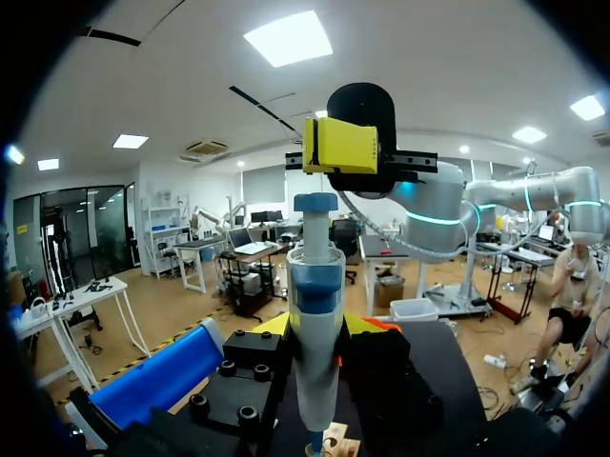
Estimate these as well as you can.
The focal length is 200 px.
(1) Which object, point (412, 323) or point (213, 102), has more distance to the camera?
Solution: Point (213, 102).
(2) Which object has the greater depth, point (265, 229) or point (148, 170)?
Solution: Point (265, 229).
(3) Now find how far point (213, 102) is from point (437, 91). (in m)
Solution: 2.76 metres.
(4) Can you tell how far point (160, 189) is from the camera in m?
Solution: 3.58 metres.
